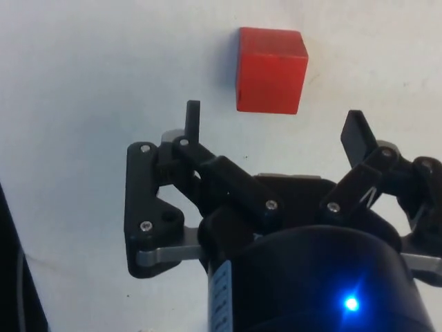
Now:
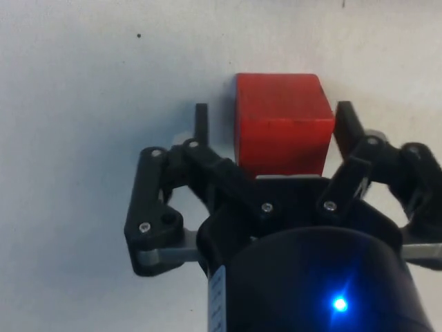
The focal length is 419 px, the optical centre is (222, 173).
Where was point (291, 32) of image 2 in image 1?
out of view
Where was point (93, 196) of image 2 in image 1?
[122, 124]
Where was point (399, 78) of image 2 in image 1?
[360, 39]
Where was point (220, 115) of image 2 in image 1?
[226, 60]
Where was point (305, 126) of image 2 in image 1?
[287, 62]
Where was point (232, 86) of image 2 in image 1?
[236, 37]
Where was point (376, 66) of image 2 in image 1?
[343, 27]
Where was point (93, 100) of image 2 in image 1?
[131, 42]
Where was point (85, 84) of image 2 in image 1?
[127, 28]
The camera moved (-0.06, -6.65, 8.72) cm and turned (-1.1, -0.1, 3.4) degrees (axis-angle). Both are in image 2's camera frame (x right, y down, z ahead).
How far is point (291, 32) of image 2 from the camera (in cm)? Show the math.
Same point in image 1: out of view, so can't triangulate
Estimated depth ≈ 24.1 cm
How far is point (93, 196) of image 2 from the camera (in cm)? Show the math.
Same point in image 1: (122, 124)
Lens distortion: small
With the camera's turn undone = (122, 124) rotated by (1.1, 0.1, -3.4) degrees = (120, 122)
Disparity in y = 122 − 196 = -74 px
Pixels from centre = 122 − 173 = -51 px
Depth = (focal length × move down − pixels from centre × move ahead) / disparity = (419 × (-6.65) − (-51) × 8.72) / (-74) = (-2786.35 − (-444.72)) / (-74) = -2341.63 / (-74) = 31.6 cm
